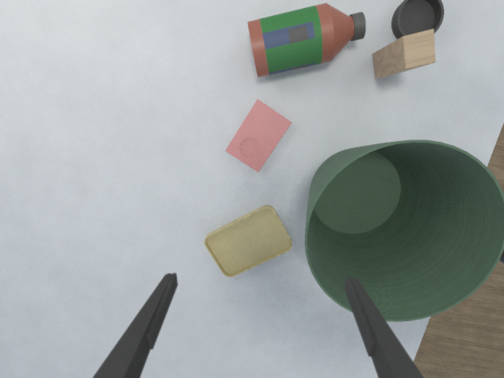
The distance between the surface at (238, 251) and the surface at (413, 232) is 10 inches.
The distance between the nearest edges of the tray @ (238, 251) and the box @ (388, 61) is 9 inches.
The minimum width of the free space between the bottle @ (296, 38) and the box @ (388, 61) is 1 inch.
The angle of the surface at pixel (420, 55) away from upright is 90°.
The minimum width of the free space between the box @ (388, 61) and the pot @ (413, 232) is 3 inches.
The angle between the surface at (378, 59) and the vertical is 0°.
